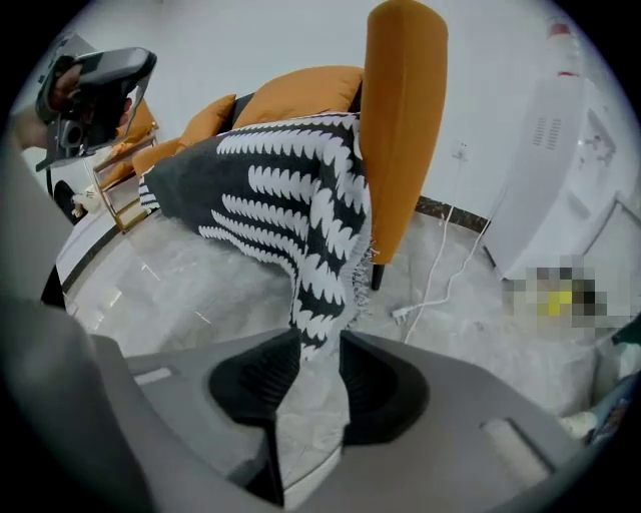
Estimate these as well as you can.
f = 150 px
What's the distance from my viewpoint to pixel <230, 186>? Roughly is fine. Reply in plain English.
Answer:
Along the camera's viewing axis, pixel <230, 186> is 0.26 m out.
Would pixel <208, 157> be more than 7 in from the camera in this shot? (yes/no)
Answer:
yes
